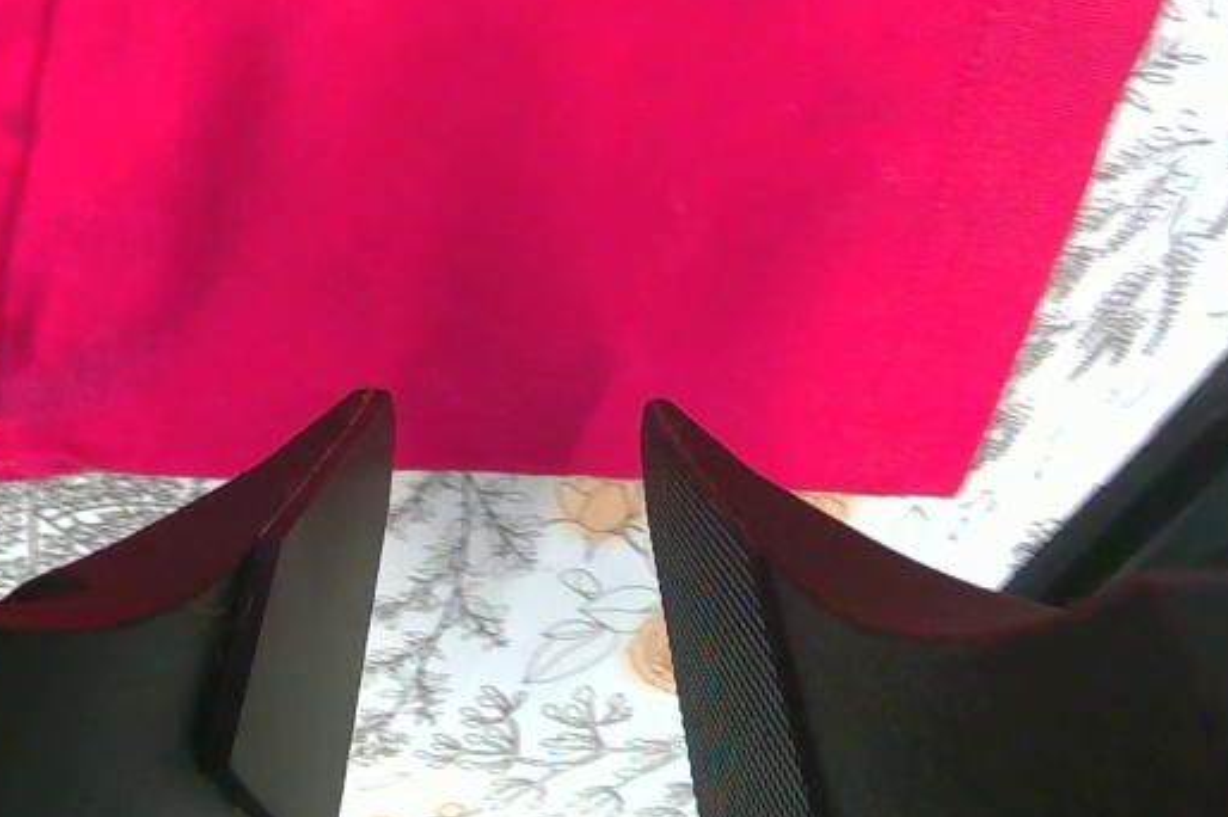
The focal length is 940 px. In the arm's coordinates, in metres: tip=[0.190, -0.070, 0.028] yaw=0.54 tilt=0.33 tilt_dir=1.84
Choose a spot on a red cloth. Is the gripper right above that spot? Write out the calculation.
Red cloth: pixel (519, 75)
Where the gripper would land: (502, 351)
Error right in the image ≈ 0.003 m
Error up in the image ≈ 0.050 m
Image right, in the arm's axes = (cos(yaw), sin(yaw)) = (cos(0.54), sin(0.54)) = (0.858, 0.514)
Image up, in the arm's axes = (-sin(yaw), cos(yaw)) = (-0.514, 0.858)
Move = error right × image right + error up × image up = 0.003 × (0.858, 0.514) + 0.050 × (-0.514, 0.858) = (-0.023, 0.044) m
Target = tip + move = (0.190, -0.070) + (-0.023, 0.044) = (0.167, -0.026) m
Length of the move = √((-0.023)² + 0.044²) = 0.050 m
Lined up (within 0.02 m)? 0.050 ≥ 0.02, so no
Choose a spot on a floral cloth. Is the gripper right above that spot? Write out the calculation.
Floral cloth: pixel (519, 722)
Where the gripper would land: (502, 351)
Error right in the image ≈ 0.003 m
Error up in the image ≈ -0.113 m
Image right, in the arm's axes = (cos(yaw), sin(yaw)) = (cos(0.54), sin(0.54)) = (0.858, 0.514)
Image up, in the arm's axes = (-sin(yaw), cos(yaw)) = (-0.514, 0.858)
Move = error right × image right + error up × image up = 0.003 × (0.858, 0.514) + (-0.113) × (-0.514, 0.858) = (0.061, -0.095) m
Target = tip + move = (0.190, -0.070) + (0.061, -0.095) = (0.251, -0.165) m
Length of the move = √(0.061² + (-0.095)²) = 0.113 m
Lined up (within 0.02 m)? 0.113 ≥ 0.02, so no
